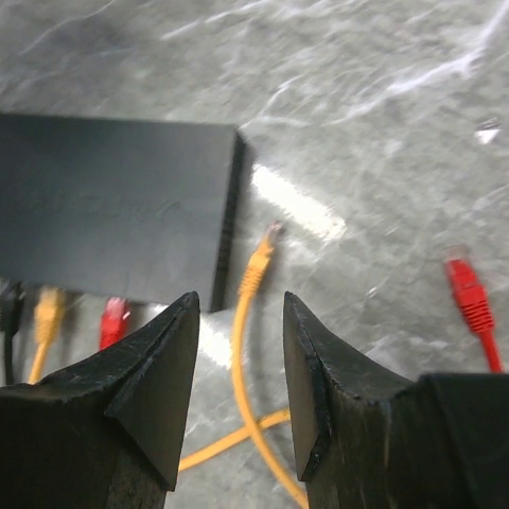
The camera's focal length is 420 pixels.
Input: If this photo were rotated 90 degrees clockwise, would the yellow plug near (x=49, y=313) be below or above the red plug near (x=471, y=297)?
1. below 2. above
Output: 2.
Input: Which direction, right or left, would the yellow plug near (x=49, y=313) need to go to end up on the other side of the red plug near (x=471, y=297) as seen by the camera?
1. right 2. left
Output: 1.
